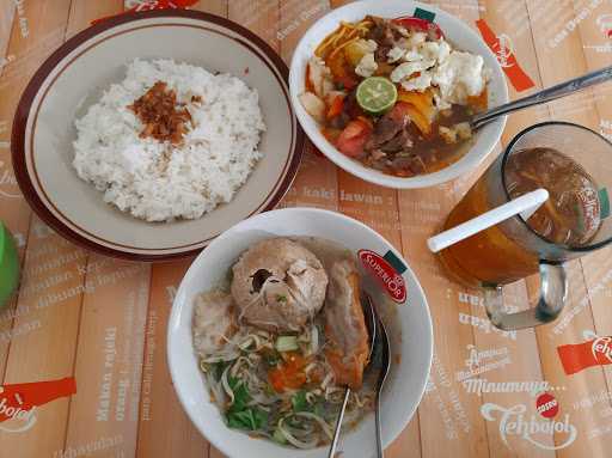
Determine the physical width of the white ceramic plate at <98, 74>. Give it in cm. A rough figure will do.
Roughly 22 centimetres.
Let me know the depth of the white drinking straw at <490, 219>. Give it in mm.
452 millimetres from the camera.
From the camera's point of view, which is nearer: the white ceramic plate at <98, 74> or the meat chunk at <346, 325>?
That would be the meat chunk.
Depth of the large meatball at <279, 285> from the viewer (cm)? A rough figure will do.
Looks like 48 centimetres.
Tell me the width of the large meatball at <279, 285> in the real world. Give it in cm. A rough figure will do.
That'd be about 6 centimetres.
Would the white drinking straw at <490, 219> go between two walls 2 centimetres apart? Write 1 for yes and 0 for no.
1
